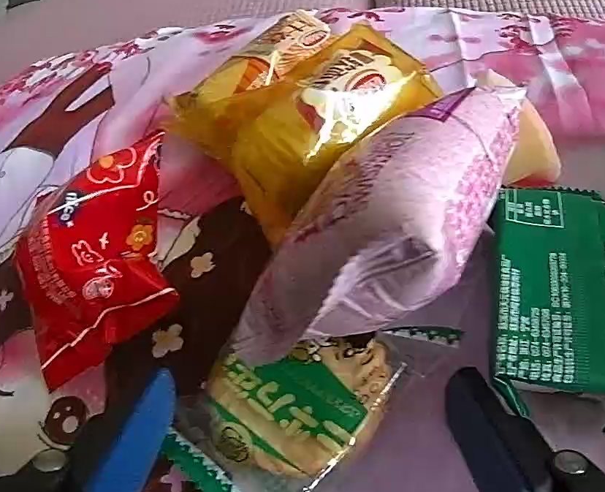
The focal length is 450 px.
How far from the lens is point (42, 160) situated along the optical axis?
0.723ft

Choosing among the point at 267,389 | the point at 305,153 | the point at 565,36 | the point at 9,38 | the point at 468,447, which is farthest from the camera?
the point at 9,38

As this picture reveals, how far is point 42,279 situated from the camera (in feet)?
0.390

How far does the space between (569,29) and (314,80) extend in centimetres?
21.0

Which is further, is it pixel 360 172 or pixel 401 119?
pixel 401 119

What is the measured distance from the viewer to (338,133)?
0.141 m

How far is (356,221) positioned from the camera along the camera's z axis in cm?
8.0

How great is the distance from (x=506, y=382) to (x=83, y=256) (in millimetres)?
122

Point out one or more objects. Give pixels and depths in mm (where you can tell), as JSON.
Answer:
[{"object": "pink bag", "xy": [386, 239], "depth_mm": 74}, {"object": "red packet", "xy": [93, 246], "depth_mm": 131}, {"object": "dark green packet", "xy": [561, 290], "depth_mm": 104}, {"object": "clear green-edged biscuit packet", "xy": [298, 418]}]

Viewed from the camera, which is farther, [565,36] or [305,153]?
[565,36]

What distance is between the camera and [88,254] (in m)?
0.128

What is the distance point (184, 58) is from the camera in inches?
10.74

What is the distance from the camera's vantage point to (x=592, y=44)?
8.41 inches

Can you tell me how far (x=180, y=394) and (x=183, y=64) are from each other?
214mm

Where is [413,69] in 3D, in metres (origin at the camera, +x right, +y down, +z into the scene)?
(0.042, -0.066, 0.156)

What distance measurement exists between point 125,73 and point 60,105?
51 millimetres

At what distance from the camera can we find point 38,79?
337 millimetres

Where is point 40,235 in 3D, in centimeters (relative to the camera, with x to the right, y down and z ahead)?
(-7.9, -0.3, 11.9)
